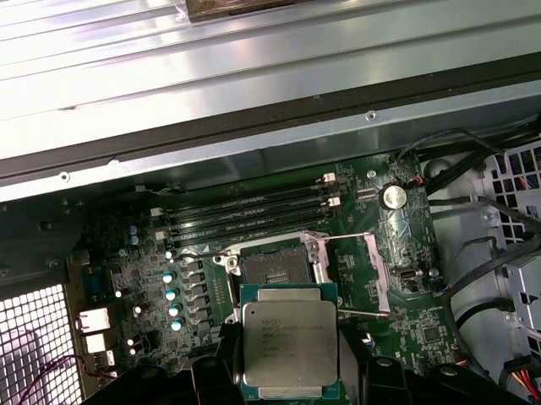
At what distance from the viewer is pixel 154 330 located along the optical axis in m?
0.291

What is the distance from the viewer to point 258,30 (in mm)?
312

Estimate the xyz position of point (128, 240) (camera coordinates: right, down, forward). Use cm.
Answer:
(-12.6, 2.9, 29.4)

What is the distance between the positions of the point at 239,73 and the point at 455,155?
0.703 ft

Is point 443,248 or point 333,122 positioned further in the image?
point 443,248

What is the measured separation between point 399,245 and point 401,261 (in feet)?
0.046

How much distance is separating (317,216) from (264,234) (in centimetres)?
4.9

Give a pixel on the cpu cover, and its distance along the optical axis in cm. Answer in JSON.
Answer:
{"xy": [365, 273], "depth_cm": 29.0}

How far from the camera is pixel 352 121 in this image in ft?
0.480

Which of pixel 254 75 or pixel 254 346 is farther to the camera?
pixel 254 75

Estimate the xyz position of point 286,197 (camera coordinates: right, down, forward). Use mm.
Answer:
(14, -8, 291)

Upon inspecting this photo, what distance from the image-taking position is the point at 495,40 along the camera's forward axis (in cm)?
30.7

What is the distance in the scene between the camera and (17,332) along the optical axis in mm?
208

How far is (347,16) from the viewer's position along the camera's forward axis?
1.021 ft

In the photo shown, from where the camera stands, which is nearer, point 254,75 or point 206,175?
point 206,175

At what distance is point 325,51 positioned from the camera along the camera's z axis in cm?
31.0

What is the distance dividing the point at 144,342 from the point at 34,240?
0.133m

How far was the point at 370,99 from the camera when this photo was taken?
0.146m
